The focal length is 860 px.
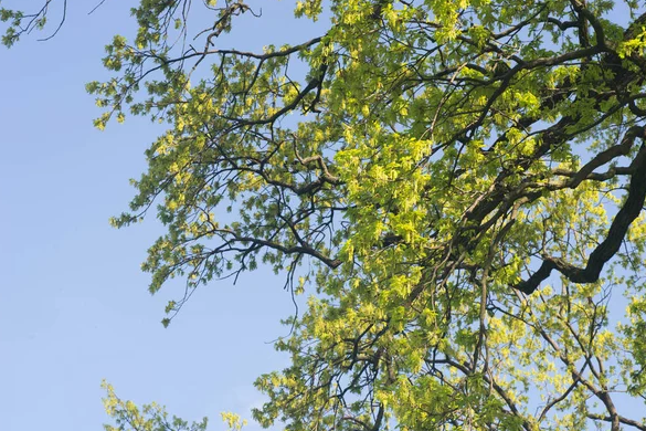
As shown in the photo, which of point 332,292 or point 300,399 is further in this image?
point 300,399

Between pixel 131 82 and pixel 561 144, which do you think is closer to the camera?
pixel 561 144

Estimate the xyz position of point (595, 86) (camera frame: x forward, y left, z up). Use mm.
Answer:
(10451, -3321, 1567)

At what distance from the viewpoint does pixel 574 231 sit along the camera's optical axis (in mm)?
19131

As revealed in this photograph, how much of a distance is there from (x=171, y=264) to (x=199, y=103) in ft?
10.5

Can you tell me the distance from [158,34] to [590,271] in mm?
7773

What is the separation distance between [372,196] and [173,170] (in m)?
6.39

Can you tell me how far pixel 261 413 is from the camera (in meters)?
18.5

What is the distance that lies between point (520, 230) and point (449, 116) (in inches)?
231

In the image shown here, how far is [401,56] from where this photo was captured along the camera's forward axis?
433 inches

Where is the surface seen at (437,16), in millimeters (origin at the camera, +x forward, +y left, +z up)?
(9796, -1311, 2275)

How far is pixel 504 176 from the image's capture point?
35.1 feet

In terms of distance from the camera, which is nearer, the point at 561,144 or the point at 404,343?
the point at 561,144

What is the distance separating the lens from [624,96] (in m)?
10.2

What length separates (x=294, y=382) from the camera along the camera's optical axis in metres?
17.9

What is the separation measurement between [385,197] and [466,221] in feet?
4.59

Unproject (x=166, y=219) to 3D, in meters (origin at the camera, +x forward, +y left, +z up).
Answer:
(16.00, 2.92, -0.07)

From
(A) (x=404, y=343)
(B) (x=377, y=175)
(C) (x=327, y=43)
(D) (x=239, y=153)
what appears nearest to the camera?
(B) (x=377, y=175)

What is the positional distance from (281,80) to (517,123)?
744 cm

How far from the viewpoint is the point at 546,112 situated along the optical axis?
10796mm

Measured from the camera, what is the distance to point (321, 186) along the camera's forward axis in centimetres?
1622

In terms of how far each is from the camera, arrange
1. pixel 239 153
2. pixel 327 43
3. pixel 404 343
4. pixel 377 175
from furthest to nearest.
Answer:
pixel 239 153
pixel 404 343
pixel 327 43
pixel 377 175

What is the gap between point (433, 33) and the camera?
1049 centimetres
